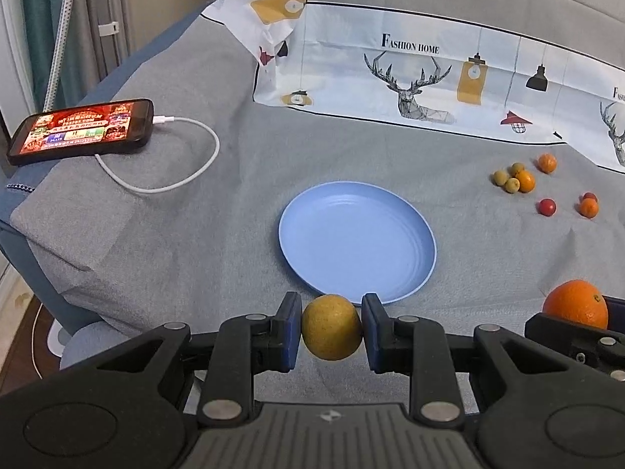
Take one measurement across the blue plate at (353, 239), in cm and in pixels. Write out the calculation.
Actual span ≈ 19.4 cm
Edges: (281, 216), (433, 268)
Apparent span = √((433 - 281)² + (268 - 216)²) = 161 px
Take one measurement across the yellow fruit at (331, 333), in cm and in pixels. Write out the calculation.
Actual span ≈ 2.4 cm
Edges: (331, 294), (331, 360)
Apparent span = 360 - 294 = 66 px
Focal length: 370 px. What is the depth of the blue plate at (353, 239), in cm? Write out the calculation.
Distance from the camera = focal length · actual span / apparent span = 370 · 19.4 / 161 = 44.6 cm
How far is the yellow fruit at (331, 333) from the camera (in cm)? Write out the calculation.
Distance from the camera = focal length · actual span / apparent span = 370 · 2.4 / 66 = 13.5 cm
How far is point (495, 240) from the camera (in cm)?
50.4
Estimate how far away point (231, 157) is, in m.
0.477
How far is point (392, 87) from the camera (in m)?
0.761
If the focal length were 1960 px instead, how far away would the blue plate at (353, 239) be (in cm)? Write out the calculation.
Distance from the camera = focal length · actual span / apparent span = 1960 · 19.4 / 161 = 236.2 cm
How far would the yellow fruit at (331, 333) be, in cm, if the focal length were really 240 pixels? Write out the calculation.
Distance from the camera = focal length · actual span / apparent span = 240 · 2.4 / 66 = 8.7 cm
